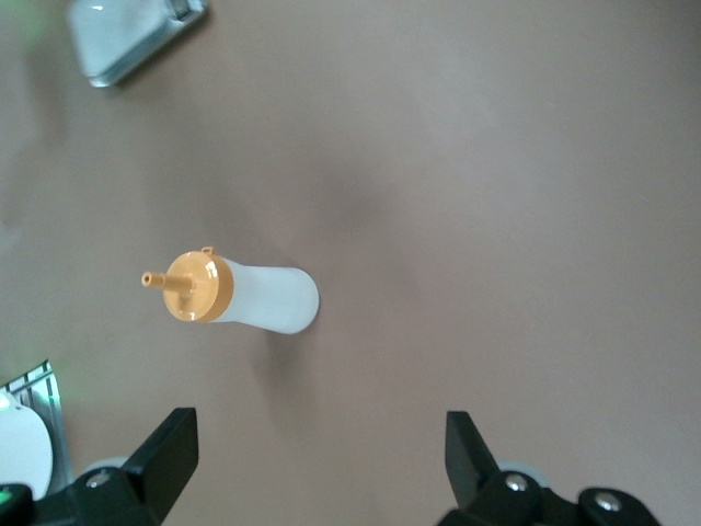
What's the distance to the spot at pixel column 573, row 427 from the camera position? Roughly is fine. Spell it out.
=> thirty-five centimetres
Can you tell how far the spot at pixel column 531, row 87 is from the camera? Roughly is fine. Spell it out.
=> forty centimetres
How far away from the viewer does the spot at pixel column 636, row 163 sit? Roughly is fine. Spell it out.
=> thirty-six centimetres
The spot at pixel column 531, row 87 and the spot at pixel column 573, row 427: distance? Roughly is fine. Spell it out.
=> thirty-one centimetres
